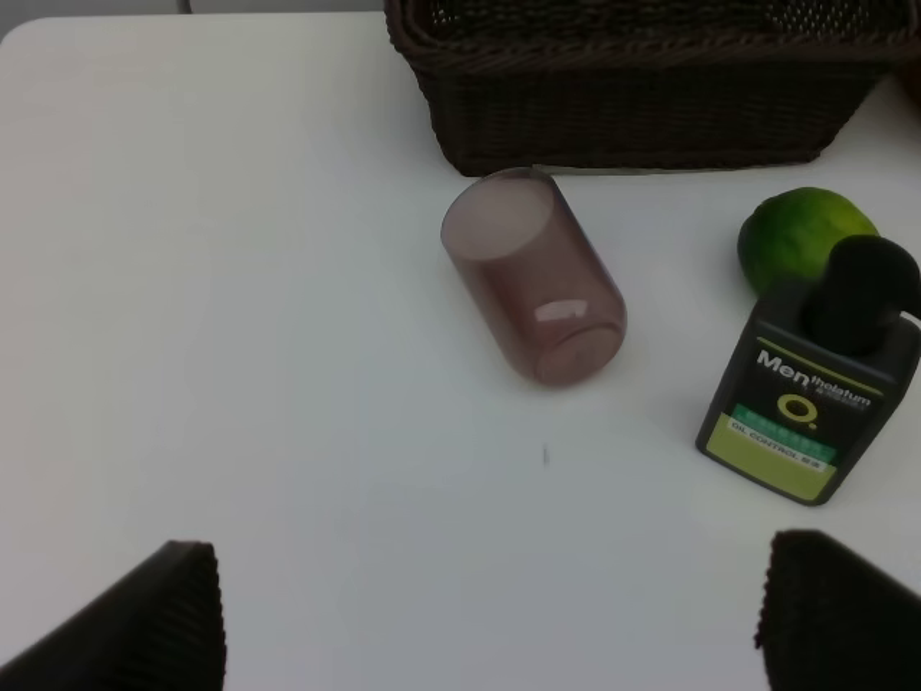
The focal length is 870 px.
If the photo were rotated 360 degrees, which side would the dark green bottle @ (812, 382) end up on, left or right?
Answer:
Right
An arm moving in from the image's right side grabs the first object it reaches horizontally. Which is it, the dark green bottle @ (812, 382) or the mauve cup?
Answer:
The dark green bottle
